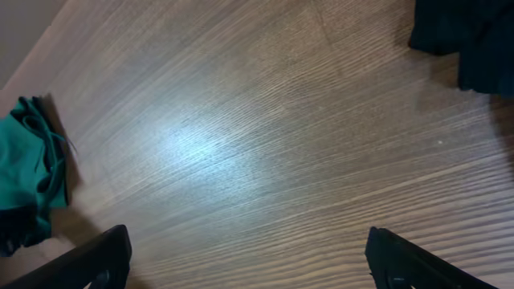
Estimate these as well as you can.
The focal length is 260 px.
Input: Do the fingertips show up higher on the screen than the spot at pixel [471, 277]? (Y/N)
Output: Y.
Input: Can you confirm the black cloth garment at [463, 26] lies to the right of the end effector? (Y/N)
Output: Y
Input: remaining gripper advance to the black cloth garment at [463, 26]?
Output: 5.8 inches from the fingertips.
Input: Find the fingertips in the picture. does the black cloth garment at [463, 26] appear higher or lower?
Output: The black cloth garment at [463, 26] is higher in the picture.
